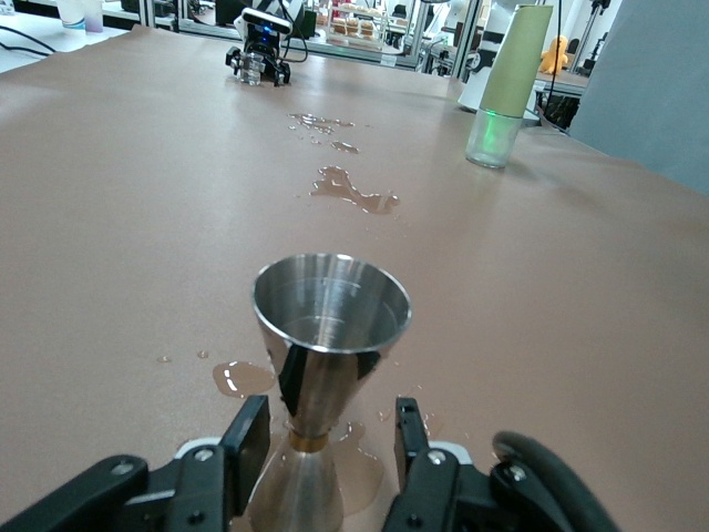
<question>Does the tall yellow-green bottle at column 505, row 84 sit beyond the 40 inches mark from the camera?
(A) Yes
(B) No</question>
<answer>(B) No</answer>
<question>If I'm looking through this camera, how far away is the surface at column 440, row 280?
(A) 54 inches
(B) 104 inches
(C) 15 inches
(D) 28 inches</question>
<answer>(C) 15 inches</answer>
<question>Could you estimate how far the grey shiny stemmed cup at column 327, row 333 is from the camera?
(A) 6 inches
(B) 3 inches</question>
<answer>(A) 6 inches</answer>
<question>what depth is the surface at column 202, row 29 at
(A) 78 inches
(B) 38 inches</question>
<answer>(A) 78 inches</answer>
